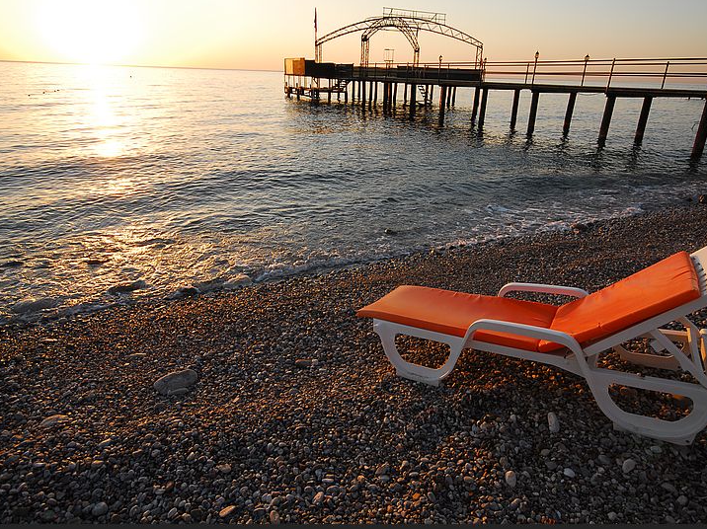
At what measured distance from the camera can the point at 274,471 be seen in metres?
2.84

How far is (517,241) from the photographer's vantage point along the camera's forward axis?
860 cm

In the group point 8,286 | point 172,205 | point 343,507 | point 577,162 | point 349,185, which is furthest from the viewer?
point 577,162

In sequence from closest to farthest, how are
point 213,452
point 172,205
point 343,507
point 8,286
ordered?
point 343,507 < point 213,452 < point 8,286 < point 172,205

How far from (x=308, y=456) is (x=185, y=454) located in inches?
34.2

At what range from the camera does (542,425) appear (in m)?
3.02

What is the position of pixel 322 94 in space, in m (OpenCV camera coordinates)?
(-4.91, -27.38, 69.97)

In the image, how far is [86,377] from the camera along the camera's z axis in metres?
4.32

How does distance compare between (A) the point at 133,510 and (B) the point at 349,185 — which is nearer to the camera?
(A) the point at 133,510

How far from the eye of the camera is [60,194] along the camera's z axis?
12672mm

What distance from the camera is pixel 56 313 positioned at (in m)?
6.02

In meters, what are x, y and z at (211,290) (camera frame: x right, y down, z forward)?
(-2.18, 0.40, 6.74)

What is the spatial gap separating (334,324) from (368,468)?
7.75ft

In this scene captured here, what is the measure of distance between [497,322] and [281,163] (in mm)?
16268

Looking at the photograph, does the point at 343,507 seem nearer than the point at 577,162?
Yes

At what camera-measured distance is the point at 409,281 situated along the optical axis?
652 centimetres

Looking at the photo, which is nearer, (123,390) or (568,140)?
(123,390)

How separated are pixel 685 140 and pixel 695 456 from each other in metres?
30.0

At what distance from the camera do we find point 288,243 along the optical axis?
9065 millimetres

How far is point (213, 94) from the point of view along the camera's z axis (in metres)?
66.6

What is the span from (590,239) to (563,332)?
6188 millimetres

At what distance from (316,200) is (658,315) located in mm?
10469

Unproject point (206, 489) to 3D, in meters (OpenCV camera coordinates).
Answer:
(-0.92, 1.41, 2.74)
